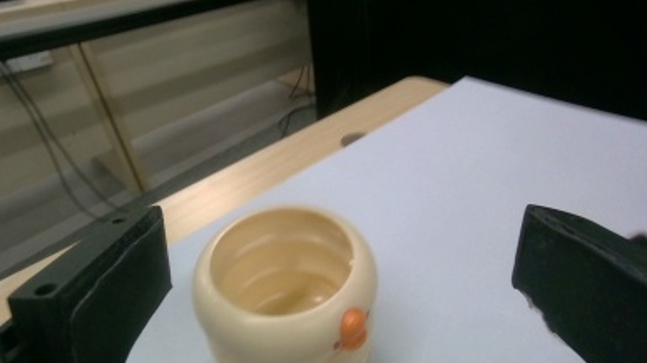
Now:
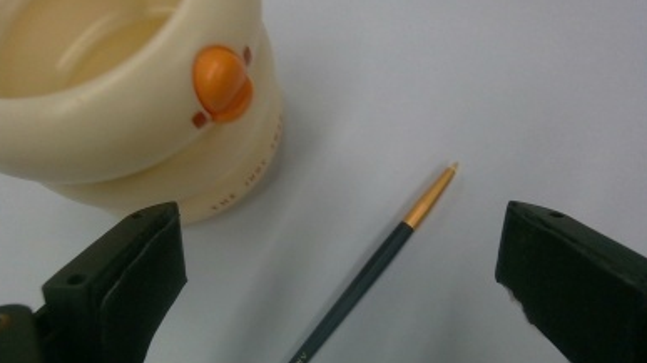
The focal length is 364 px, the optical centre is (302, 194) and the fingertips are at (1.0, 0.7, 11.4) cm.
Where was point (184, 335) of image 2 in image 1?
out of view
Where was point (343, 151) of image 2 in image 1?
out of view
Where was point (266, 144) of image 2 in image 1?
out of view
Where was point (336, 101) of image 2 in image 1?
[413, 352]
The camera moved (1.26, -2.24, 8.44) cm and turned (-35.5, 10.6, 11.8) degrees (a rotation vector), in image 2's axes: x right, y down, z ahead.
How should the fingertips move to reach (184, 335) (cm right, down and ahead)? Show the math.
In image 1: out of view, so can't triangulate
Depth by eye ~ 16.0 cm
Right of the camera = (x - centre x) * depth / focal length = (184 - 302) * 16.0 / 364 = -5.2 cm
Down from the camera = (y - centre y) * depth / focal length = (335 - 194) * 16.0 / 364 = 6.2 cm
Offset = (right, down, depth) - fingertips = (-5.2, 6.2, 16.0) - (1.0, 0.7, 11.4) = (-6.2, 5.5, 4.6) cm
Between the fingers? no
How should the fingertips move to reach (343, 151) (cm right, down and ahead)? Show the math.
In image 1: out of view, so can't triangulate
Depth by eye ~ 18.1 cm
Right of the camera = (x - centre x) * depth / focal length = (343 - 302) * 18.1 / 364 = 2.0 cm
Down from the camera = (y - centre y) * depth / focal length = (151 - 194) * 18.1 / 364 = -2.1 cm
Offset = (right, down, depth) - fingertips = (2.0, -2.1, 18.1) - (1.0, 0.7, 11.4) = (1.0, -2.8, 6.7) cm
Between the fingers? no
